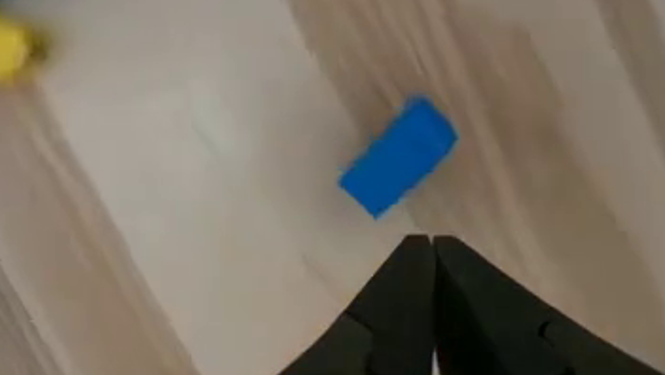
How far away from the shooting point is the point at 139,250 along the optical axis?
21.5 centimetres

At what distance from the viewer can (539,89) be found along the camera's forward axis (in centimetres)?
19.4

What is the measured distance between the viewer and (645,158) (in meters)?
0.196

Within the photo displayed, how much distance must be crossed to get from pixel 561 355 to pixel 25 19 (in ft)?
0.654

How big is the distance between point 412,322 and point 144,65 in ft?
0.518

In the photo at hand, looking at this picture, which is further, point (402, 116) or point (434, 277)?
point (402, 116)

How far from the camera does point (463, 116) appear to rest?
0.198 meters

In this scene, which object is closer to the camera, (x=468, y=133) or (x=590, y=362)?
(x=590, y=362)

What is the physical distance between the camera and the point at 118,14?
200 millimetres

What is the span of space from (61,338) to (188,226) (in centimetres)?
6.1

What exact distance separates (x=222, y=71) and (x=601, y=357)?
0.162 m

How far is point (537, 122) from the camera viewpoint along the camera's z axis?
19.6cm

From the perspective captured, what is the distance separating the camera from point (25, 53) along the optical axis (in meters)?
0.194

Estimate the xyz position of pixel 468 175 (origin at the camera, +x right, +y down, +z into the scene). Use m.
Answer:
(0.045, -0.004, 0.201)

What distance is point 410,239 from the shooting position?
4.13 inches

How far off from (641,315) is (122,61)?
0.194m

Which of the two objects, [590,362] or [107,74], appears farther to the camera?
[107,74]

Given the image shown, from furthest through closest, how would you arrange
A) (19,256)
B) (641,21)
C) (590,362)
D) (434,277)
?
(19,256) > (641,21) > (434,277) > (590,362)

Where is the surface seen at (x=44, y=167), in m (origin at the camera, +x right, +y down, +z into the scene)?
(-0.096, -0.007, 0.212)

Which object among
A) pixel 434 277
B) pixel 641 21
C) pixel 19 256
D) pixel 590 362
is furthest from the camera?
pixel 19 256

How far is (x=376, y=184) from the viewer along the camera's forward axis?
0.620 feet

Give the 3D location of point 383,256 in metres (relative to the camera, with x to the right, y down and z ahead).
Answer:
(0.018, 0.023, 0.209)

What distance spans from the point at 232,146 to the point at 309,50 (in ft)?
0.134
